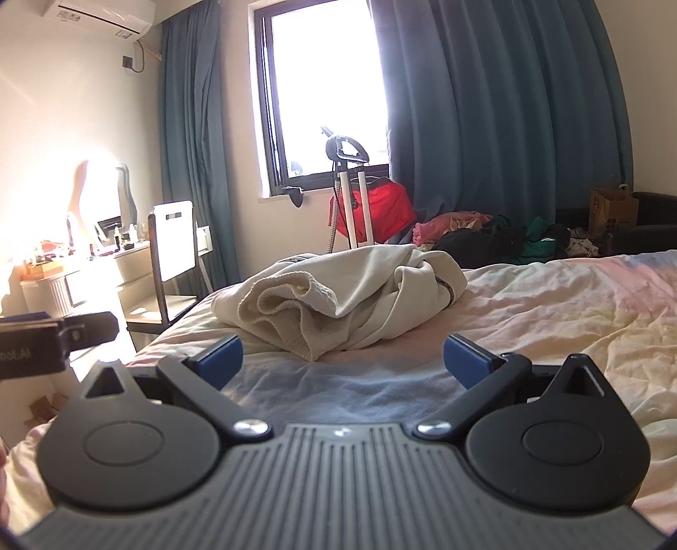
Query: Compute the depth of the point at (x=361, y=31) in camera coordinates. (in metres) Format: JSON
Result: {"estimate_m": 1.628}
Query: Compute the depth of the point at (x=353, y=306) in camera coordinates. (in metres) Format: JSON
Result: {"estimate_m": 0.484}
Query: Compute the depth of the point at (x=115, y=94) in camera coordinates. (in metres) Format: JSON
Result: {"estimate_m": 1.419}
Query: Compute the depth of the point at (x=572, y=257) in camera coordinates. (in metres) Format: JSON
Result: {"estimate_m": 1.103}
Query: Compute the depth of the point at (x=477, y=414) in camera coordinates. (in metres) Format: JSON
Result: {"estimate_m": 0.062}
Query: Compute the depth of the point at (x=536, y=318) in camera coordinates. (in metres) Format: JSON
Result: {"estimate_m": 0.464}
